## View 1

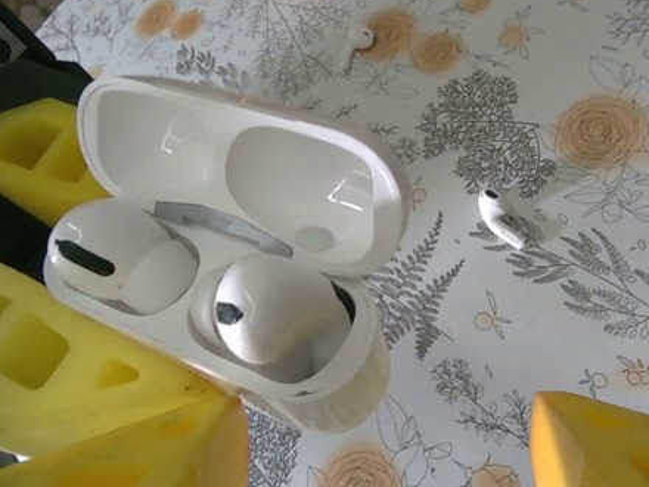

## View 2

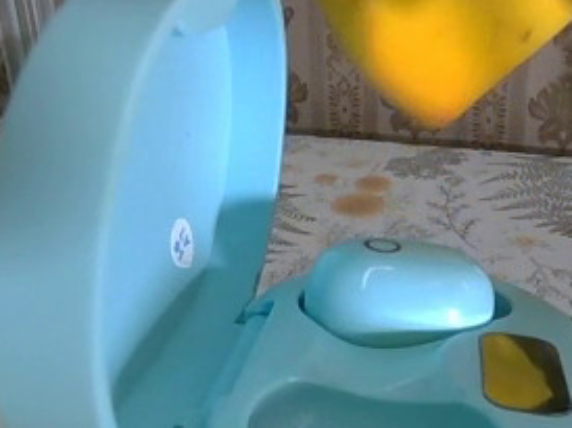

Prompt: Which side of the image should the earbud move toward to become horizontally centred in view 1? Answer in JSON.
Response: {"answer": "right"}

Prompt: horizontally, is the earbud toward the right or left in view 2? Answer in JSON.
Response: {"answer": "right"}

